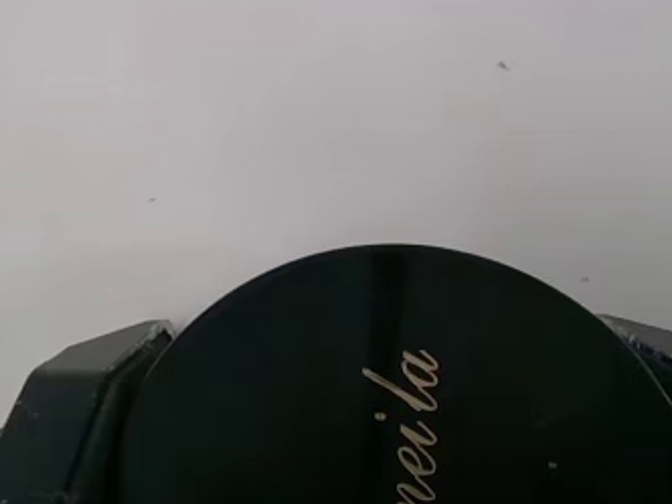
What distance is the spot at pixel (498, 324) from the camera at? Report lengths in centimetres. 7.6cm.
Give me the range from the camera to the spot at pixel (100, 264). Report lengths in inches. 4.3in.
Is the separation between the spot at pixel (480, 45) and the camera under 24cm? Yes.
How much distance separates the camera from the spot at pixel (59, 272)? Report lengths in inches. 4.3in.
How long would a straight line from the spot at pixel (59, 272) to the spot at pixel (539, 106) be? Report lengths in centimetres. 7.9cm.
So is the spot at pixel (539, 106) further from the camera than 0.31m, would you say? No.
